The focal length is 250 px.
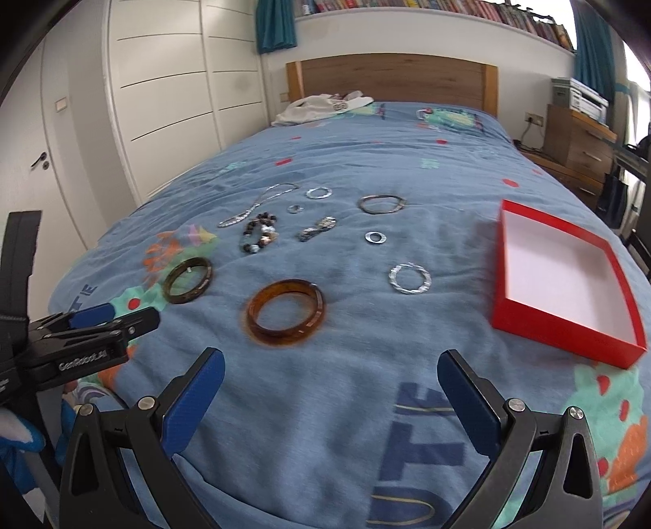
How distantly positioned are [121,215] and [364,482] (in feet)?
4.897

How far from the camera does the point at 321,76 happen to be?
1433 mm

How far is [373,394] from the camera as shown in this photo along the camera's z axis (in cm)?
16.5

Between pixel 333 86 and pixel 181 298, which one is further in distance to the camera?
pixel 333 86

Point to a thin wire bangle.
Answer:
(382, 204)

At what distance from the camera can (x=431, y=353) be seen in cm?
18.1

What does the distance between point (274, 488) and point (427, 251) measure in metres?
0.267

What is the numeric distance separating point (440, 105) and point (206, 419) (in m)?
1.722

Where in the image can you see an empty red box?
[565, 325]

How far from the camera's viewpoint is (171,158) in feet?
3.390

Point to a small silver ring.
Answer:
(372, 237)

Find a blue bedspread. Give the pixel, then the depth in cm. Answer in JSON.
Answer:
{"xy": [366, 407], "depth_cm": 15.9}

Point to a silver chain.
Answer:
(237, 218)

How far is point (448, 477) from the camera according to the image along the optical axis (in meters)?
0.112

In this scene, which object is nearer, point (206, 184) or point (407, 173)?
point (407, 173)

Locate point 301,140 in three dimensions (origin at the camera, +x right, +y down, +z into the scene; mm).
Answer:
(-108, -503, 818)

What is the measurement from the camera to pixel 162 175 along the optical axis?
1.016m

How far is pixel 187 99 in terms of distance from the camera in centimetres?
98.6

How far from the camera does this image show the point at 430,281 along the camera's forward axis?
0.761 feet

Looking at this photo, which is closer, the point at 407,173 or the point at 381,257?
the point at 381,257

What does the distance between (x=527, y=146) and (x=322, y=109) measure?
5.078 feet

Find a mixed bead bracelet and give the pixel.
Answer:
(260, 235)

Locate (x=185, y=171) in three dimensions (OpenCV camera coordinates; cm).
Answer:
(-82.7, -60.0, 116.0)
